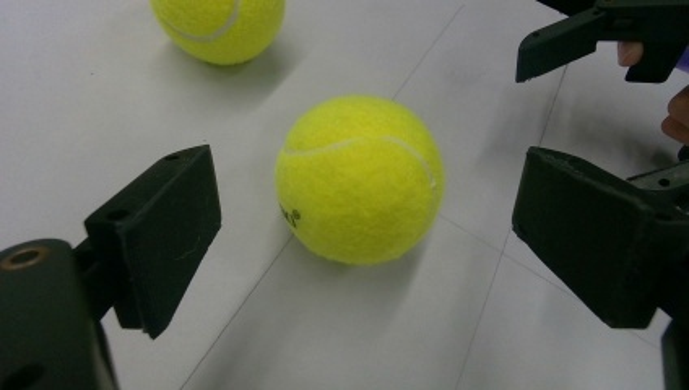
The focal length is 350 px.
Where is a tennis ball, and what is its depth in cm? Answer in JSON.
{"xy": [359, 176], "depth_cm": 11.2}
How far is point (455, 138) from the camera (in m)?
0.213
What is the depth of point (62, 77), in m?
0.177
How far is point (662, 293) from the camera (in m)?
0.066
